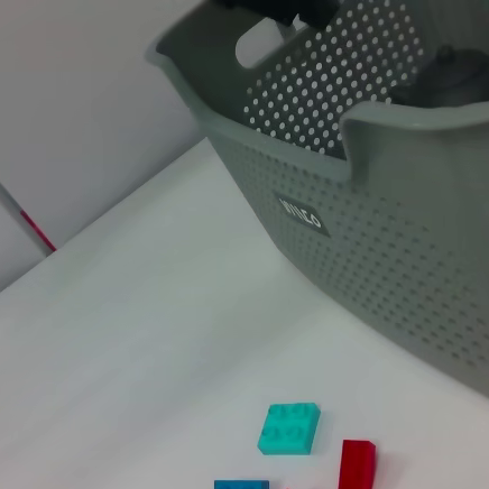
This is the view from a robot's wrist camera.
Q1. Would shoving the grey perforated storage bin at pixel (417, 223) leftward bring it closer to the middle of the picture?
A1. yes

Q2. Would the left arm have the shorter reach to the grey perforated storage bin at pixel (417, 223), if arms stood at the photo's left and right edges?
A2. no

